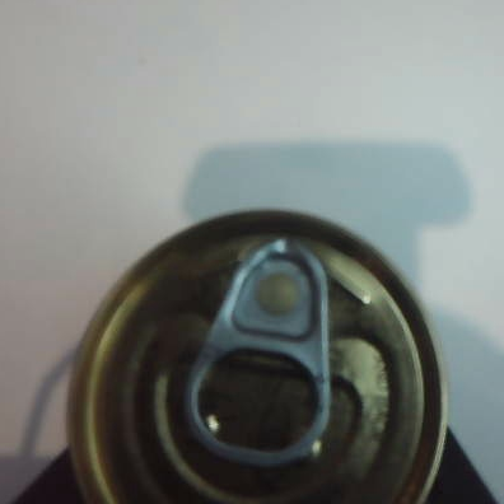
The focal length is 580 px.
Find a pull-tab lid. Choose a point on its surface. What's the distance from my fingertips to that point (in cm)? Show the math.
Where the fingertips would meet: at (273, 422), depth ~ 9.6 cm
Pull-tab lid: at (260, 364), depth ~ 8.4 cm
Ahead = object depth - fingertip depth = 8.4 - 9.6 = -1.2 cm
Right of the fingertips ~ -0.1 cm
Down from the fingertips ~ -1.3 cm
Total distance = sqrt(ahead**2 + right**2 + down**2) = sqrt((-1.2)**2 + (-0.1)**2 + (-1.3)**2) = 1.8 cm
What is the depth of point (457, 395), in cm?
16.0
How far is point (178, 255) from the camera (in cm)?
8.9
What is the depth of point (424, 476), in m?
0.08
